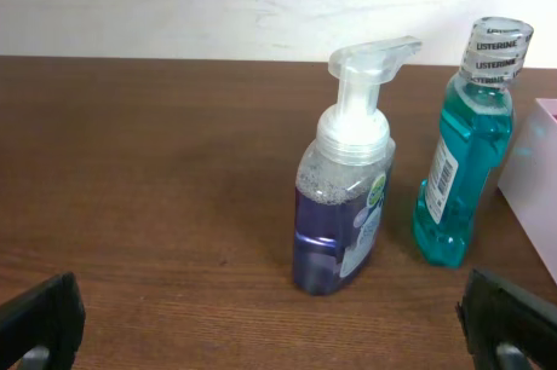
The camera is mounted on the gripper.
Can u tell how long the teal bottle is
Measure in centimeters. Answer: Roughly 17.3 centimeters
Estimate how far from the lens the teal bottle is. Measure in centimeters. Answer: Roughly 23.2 centimeters
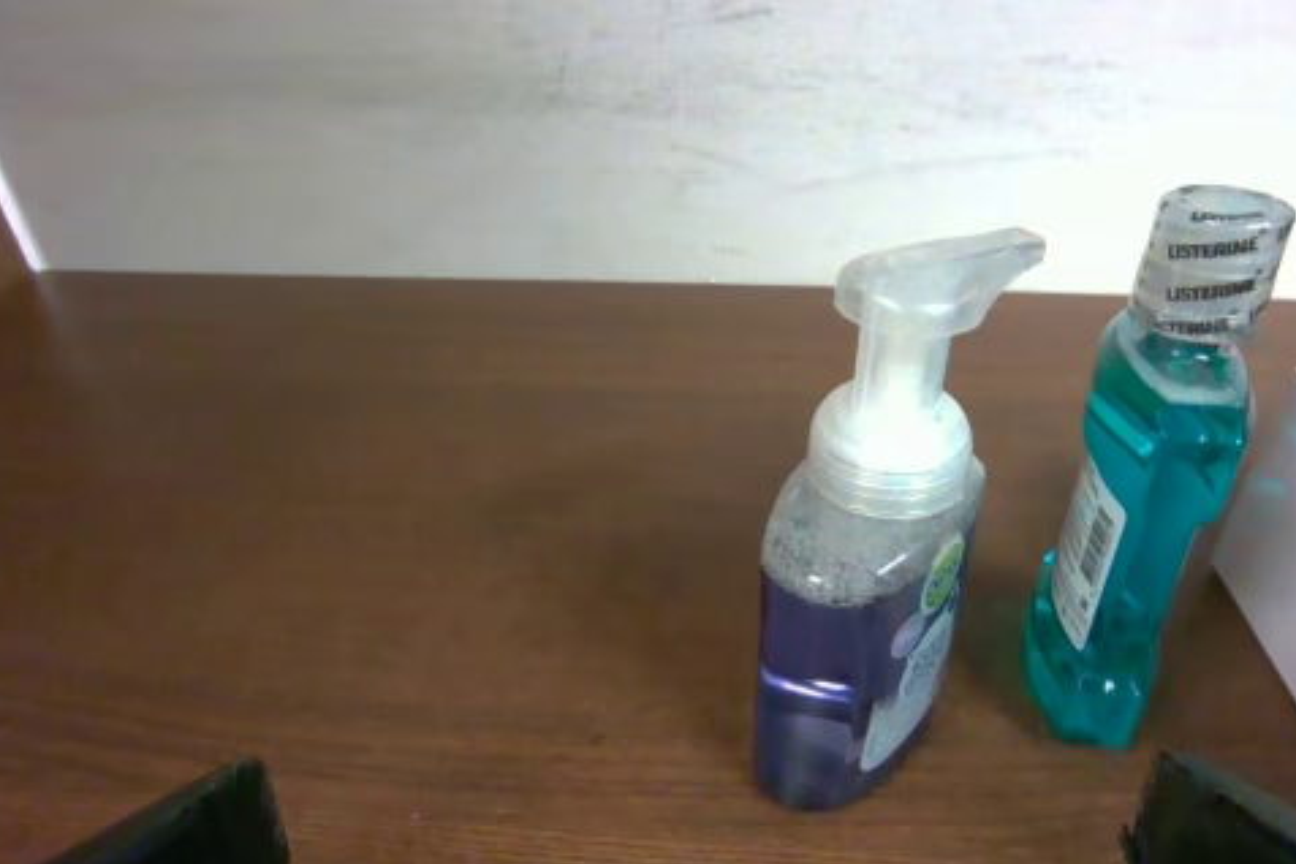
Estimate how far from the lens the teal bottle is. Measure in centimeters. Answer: Roughly 23.3 centimeters
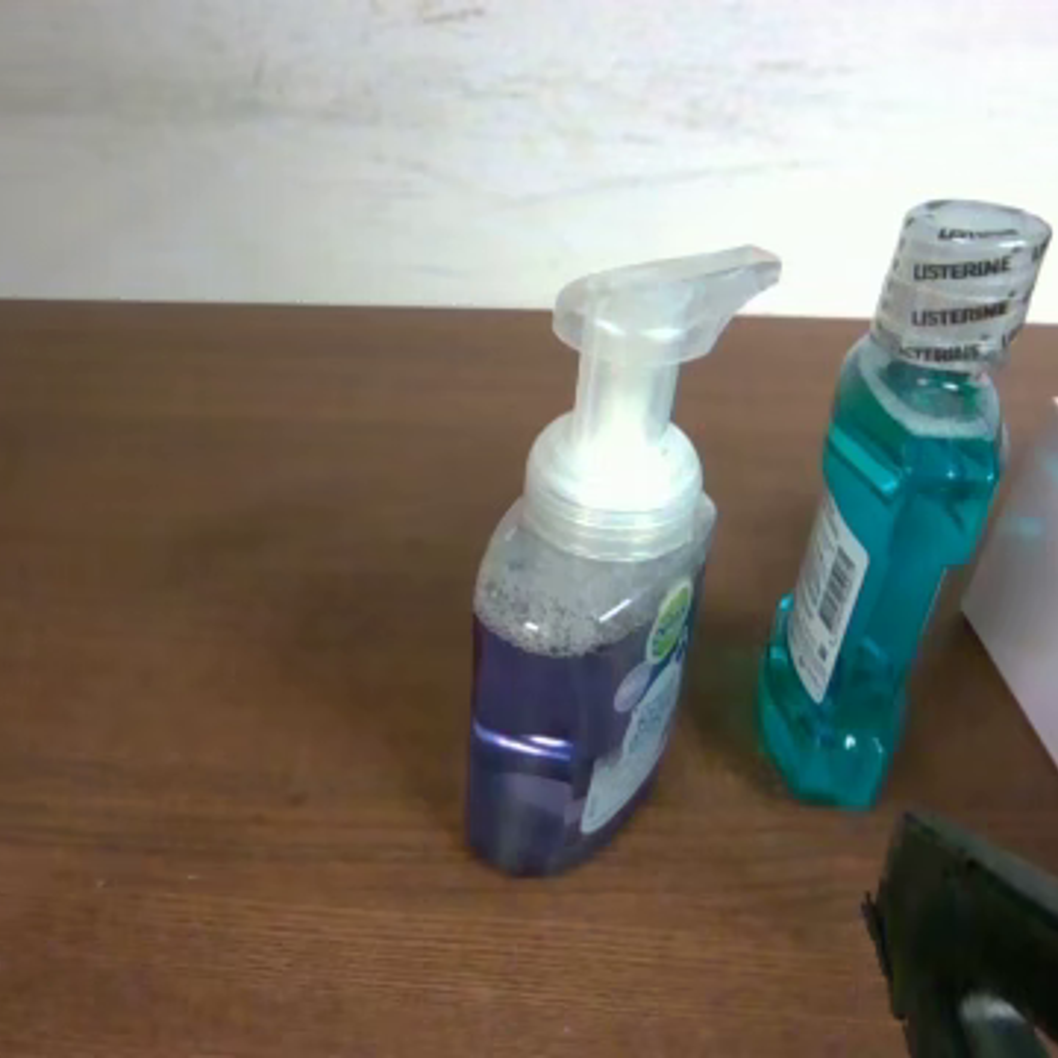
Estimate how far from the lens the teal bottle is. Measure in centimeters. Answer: Roughly 23.3 centimeters
